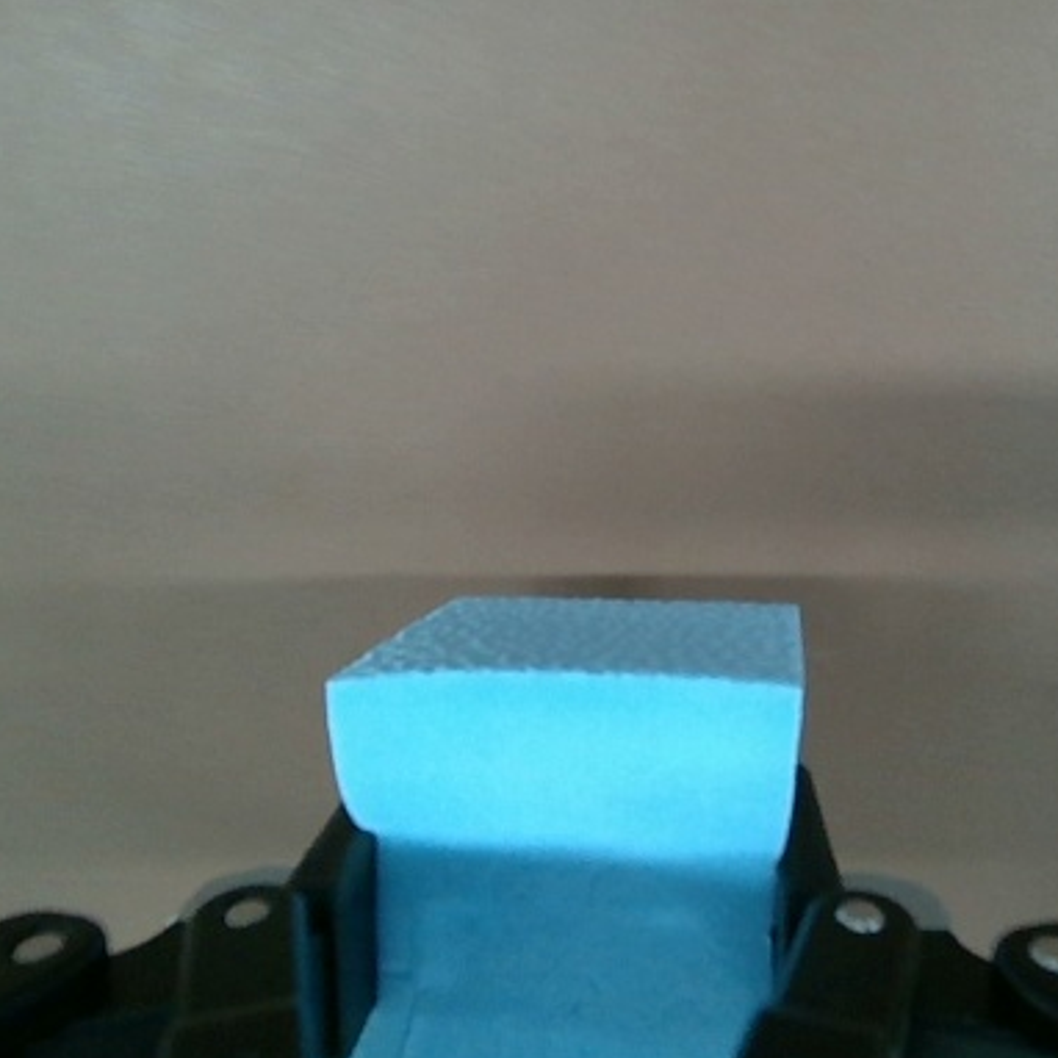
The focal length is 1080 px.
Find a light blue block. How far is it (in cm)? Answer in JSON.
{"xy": [566, 771], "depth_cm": 13.0}
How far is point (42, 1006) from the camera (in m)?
0.101
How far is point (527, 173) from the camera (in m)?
0.214
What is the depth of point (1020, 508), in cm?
22.8
